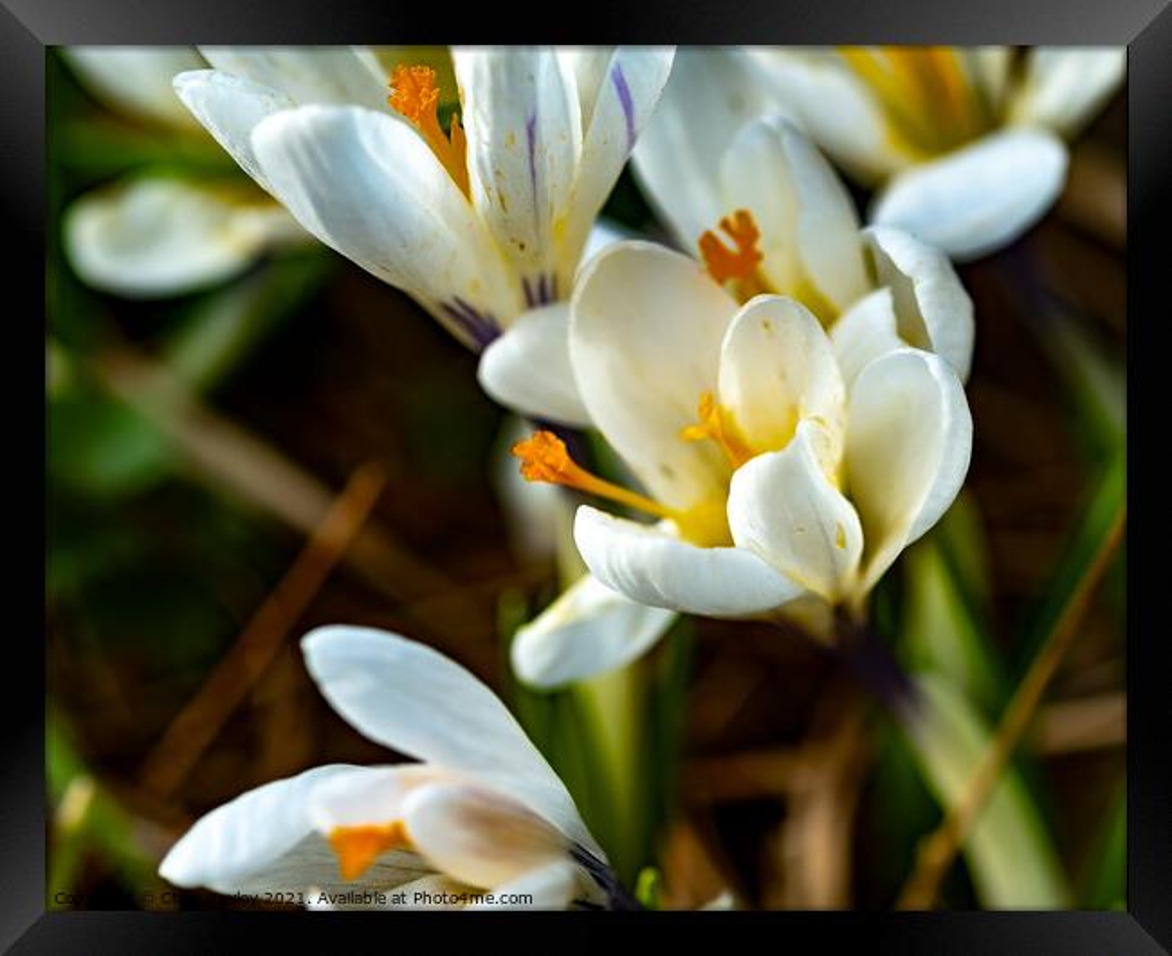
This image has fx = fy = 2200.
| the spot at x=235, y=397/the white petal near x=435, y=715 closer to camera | The white petal near x=435, y=715 |
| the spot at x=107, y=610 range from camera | 33 centimetres |
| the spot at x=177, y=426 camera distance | 34 centimetres |
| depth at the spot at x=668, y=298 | 24 centimetres |
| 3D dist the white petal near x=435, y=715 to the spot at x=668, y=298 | 5 centimetres |
